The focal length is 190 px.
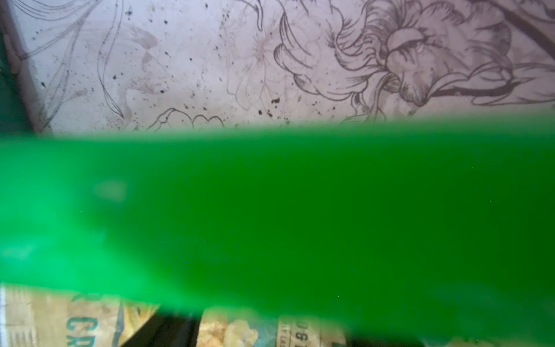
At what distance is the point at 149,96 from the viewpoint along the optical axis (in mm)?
120

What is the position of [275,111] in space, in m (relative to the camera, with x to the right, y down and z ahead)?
(0.002, -0.031, 0.108)

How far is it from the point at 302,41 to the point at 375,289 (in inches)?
4.66

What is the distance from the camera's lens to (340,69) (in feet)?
0.33

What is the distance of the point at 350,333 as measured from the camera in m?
0.08

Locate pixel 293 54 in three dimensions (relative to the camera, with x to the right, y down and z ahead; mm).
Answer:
(11, -57, 103)

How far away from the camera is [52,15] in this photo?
0.12m

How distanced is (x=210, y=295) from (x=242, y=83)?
0.346ft

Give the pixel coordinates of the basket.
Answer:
(270, 210)

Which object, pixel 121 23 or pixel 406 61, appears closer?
pixel 406 61

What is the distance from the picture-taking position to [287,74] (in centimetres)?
10.5

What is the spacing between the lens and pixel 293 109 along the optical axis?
4.20 inches

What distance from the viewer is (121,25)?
11.7cm

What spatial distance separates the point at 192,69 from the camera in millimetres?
113

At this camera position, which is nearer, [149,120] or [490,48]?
[490,48]

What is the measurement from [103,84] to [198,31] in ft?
0.23

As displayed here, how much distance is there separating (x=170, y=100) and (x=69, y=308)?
112 mm

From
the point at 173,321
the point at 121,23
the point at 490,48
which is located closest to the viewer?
the point at 173,321
